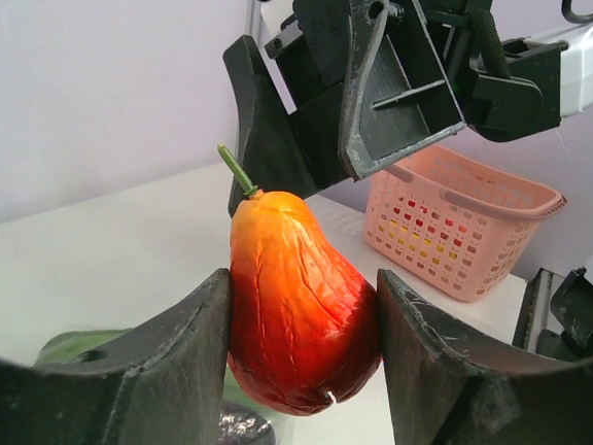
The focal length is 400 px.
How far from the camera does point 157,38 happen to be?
0.724 meters

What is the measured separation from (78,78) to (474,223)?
63.2 cm

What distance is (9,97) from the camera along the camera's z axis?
22.32 inches

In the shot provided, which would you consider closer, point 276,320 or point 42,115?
point 276,320

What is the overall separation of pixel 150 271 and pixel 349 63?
47.6 centimetres

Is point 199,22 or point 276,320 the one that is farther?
point 199,22

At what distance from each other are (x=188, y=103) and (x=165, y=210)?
25.0 centimetres

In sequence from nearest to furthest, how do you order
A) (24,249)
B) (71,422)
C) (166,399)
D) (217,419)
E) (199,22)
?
(71,422), (166,399), (217,419), (24,249), (199,22)

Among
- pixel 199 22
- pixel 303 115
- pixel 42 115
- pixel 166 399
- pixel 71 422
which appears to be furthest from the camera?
pixel 199 22

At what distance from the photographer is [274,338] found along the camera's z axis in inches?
4.86

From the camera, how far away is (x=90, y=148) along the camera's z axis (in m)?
0.689

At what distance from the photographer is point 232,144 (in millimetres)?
994

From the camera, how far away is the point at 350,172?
0.143 m

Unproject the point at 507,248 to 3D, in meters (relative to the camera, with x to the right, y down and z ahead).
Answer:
(0.291, 0.036, 0.540)

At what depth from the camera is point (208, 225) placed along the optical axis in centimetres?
70.2

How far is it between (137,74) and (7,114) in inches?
8.65

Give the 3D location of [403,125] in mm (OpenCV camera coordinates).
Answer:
(47, -42, 174)

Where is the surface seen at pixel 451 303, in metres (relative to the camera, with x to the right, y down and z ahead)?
(0.238, 0.124, 0.602)

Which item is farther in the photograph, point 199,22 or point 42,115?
point 199,22

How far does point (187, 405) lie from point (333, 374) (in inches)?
1.87

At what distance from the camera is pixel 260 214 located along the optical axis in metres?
0.137

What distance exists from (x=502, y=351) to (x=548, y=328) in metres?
0.622

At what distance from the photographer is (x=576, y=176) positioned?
0.655 metres
